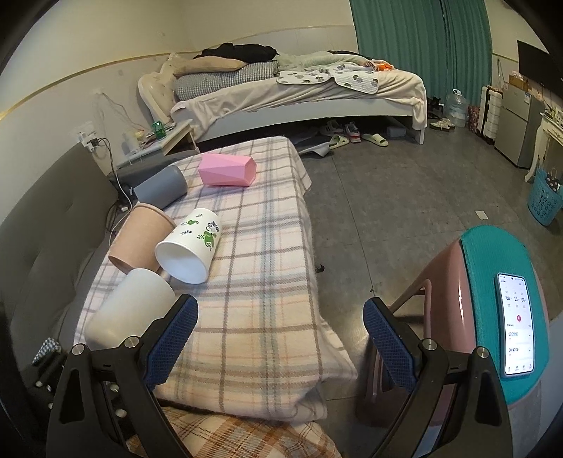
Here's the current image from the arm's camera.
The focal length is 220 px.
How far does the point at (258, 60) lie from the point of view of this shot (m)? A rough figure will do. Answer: 1.32 metres
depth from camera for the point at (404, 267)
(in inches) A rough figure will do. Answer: 30 inches
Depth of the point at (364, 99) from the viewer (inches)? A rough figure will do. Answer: 48 inches
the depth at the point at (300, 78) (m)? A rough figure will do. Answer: 1.20 metres
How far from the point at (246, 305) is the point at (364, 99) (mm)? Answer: 1564 millimetres
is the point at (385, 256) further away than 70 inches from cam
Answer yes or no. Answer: No
